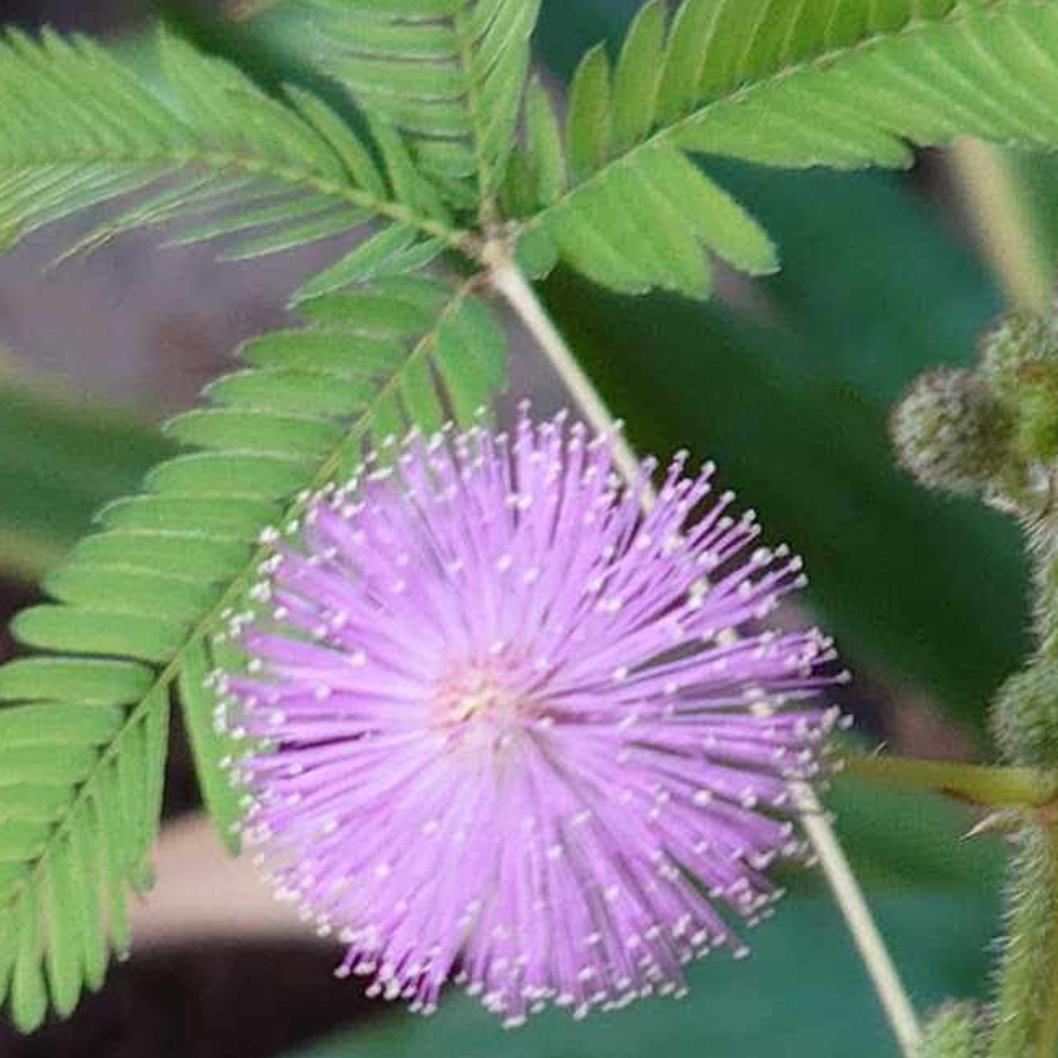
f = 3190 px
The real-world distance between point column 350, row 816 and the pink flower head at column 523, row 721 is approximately 8 mm.
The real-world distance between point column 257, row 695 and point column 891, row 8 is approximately 33 mm.
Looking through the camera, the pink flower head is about 105 mm away.
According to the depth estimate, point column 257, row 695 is 111 mm from the camera.
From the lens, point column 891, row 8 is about 111 mm away.
